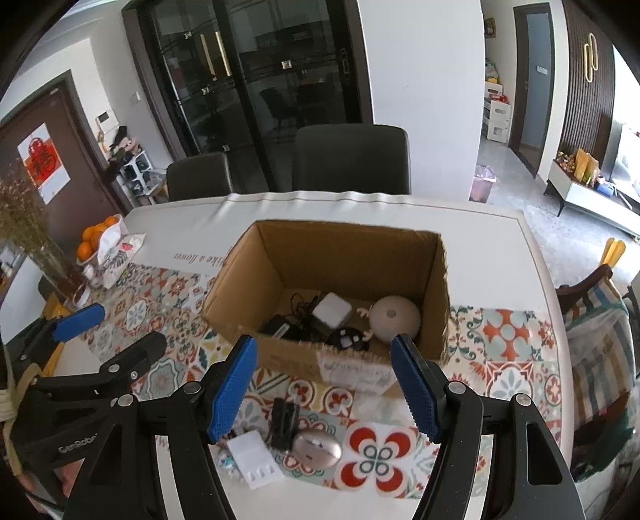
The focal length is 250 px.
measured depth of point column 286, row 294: 40.0 cm
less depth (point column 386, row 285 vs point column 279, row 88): Point column 386, row 285
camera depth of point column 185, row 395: 7.1 cm
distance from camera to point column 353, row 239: 28.2 cm
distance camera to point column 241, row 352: 10.1 cm
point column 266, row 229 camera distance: 30.8 cm
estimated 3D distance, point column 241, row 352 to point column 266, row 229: 23.1 cm
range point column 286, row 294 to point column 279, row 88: 137.4 cm
